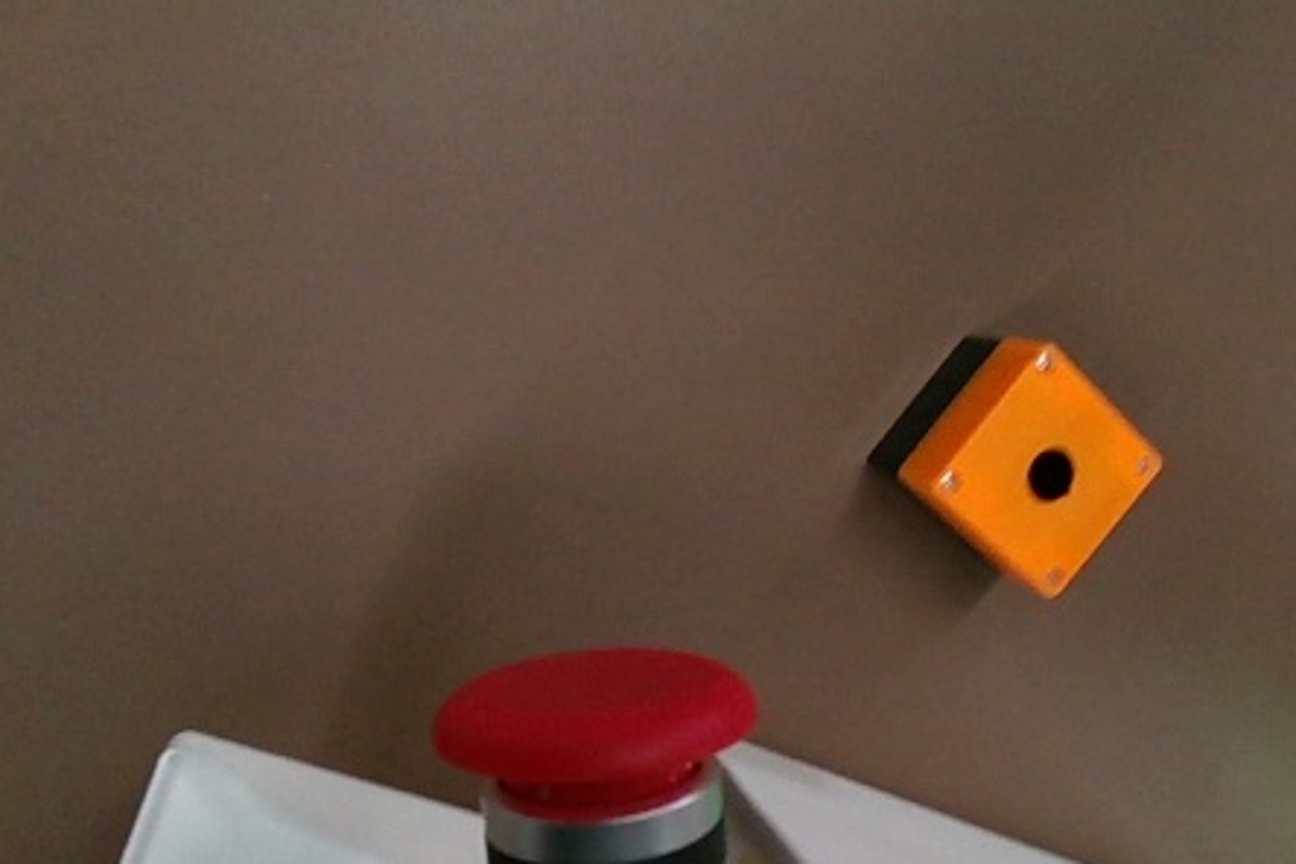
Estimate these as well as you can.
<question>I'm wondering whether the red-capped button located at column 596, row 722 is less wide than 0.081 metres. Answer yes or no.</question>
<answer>yes</answer>
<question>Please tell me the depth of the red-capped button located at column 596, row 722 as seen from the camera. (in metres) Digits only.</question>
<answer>0.128</answer>
